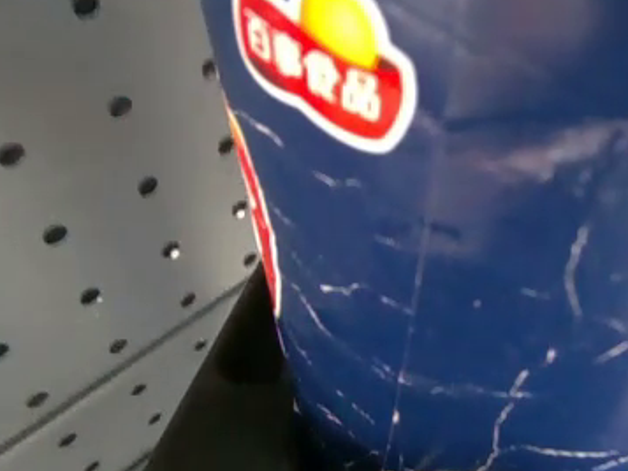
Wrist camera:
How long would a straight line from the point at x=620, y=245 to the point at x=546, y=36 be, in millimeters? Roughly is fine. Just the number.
17
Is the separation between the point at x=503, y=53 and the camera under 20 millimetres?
Nope
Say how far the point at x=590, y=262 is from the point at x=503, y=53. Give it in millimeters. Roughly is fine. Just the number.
18
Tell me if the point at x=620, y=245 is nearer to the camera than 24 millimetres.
Nope
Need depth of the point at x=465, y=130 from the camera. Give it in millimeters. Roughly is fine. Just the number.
39
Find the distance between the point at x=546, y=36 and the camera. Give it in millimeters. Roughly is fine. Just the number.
34
